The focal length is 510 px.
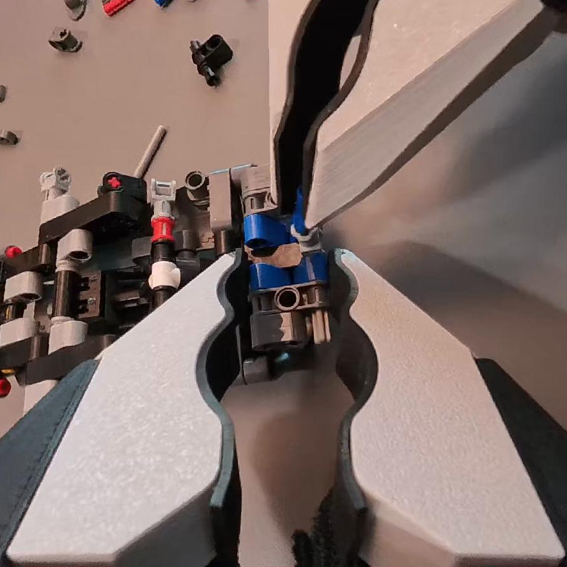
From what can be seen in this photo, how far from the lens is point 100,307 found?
0.539 ft

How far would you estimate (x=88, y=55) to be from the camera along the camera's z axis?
0.815ft

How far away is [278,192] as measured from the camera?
12.5 cm

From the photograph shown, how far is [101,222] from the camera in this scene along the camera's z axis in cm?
16.6

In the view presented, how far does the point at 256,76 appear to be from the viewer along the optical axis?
0.20m

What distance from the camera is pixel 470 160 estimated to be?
15.8 cm

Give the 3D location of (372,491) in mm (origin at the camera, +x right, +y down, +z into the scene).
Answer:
(12, 29, 69)

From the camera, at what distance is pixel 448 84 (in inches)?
3.56

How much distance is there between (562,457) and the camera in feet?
0.24

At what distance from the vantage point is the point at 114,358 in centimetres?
9.4
